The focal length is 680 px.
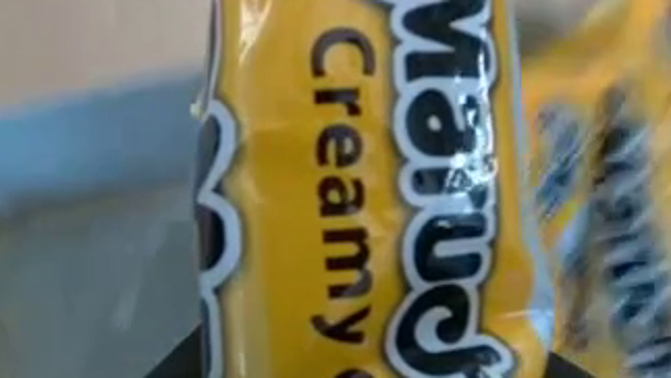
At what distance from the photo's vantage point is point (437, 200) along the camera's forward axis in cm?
6.6

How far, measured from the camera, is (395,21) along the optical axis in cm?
6.8

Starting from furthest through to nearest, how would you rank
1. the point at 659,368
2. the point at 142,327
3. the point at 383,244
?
1. the point at 142,327
2. the point at 659,368
3. the point at 383,244

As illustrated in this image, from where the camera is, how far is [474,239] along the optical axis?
67mm

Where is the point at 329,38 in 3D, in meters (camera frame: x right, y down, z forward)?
(-0.001, -0.014, 0.067)

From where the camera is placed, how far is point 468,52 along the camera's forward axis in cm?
7.0

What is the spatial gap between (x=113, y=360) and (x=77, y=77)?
103 mm

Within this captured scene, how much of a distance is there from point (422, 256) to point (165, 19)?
8.51 inches

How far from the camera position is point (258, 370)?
62 millimetres

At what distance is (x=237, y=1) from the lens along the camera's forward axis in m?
0.068

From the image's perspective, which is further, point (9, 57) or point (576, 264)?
point (9, 57)

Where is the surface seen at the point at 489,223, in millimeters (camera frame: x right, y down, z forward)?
(15, 3, 68)

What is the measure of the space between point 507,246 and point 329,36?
0.088 ft

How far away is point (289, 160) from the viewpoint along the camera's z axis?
64mm

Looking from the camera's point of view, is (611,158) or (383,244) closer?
(383,244)

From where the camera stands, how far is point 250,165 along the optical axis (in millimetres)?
64

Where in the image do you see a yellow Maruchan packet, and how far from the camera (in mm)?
[391, 167], 66 mm
